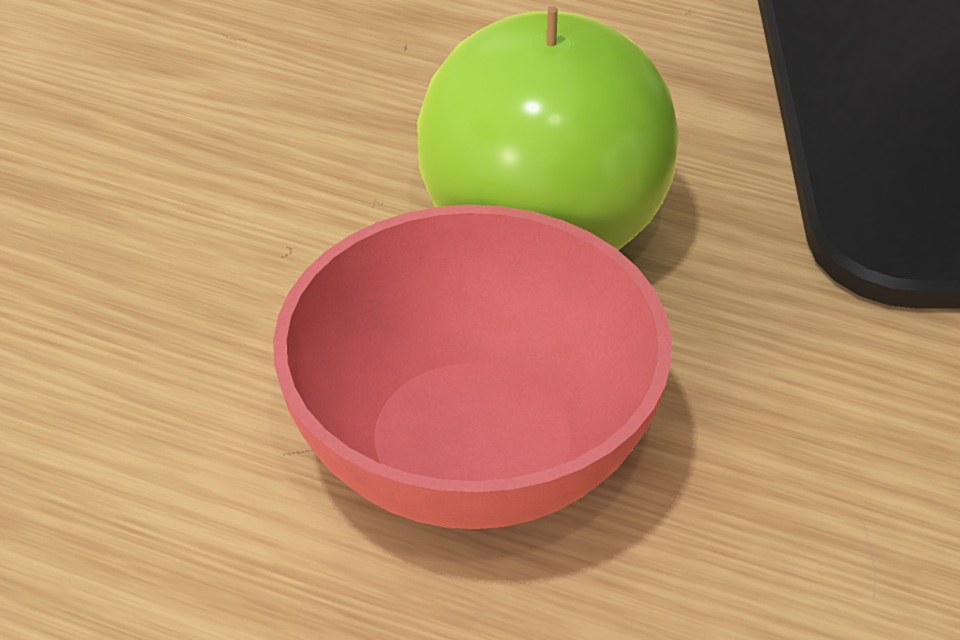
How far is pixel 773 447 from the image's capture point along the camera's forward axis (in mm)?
441

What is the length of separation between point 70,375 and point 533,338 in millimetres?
115

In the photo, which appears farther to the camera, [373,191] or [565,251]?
[373,191]

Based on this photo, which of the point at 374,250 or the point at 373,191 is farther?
the point at 373,191

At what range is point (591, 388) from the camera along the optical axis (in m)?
0.441

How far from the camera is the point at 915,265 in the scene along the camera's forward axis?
18.55 inches

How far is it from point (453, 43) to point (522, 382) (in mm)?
143

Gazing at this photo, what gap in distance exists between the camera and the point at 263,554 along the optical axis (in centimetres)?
41.8

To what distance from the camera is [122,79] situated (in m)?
0.540

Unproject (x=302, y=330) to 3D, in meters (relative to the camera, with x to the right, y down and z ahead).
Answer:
(-0.041, 0.002, 0.427)

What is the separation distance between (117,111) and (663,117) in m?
0.167

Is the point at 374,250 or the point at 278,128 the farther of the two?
the point at 278,128

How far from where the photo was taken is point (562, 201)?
0.445 m

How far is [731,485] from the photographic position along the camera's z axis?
0.433 meters

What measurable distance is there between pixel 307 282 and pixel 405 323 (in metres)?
0.034

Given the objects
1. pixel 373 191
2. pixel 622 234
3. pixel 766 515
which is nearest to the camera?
pixel 766 515

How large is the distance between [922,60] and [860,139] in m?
0.042

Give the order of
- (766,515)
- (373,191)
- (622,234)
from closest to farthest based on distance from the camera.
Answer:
1. (766,515)
2. (622,234)
3. (373,191)

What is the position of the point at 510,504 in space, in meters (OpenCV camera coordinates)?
(0.006, 0.039, 0.389)

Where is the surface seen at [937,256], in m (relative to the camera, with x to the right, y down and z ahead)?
(0.118, -0.016, 0.474)

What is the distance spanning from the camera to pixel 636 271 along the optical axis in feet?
1.412

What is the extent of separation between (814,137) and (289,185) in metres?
0.145

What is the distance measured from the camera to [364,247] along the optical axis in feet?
1.441
